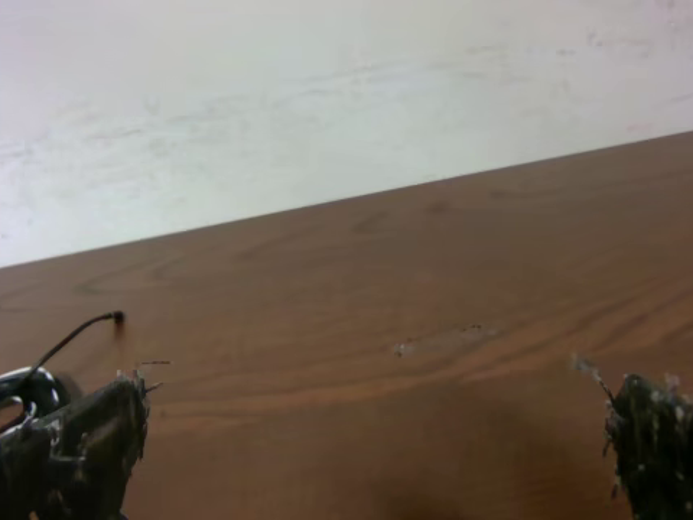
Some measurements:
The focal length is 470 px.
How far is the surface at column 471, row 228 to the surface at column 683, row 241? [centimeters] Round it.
About 19 centimeters, straight-line.
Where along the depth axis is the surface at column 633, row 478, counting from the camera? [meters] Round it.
About 0.08 meters from the camera.
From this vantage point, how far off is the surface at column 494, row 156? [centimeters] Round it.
Somewhere near 60 centimeters.
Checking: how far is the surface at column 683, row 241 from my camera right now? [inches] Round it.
It's 16 inches away.
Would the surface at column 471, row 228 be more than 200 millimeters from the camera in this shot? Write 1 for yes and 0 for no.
1
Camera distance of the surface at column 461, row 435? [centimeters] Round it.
28 centimeters from the camera.
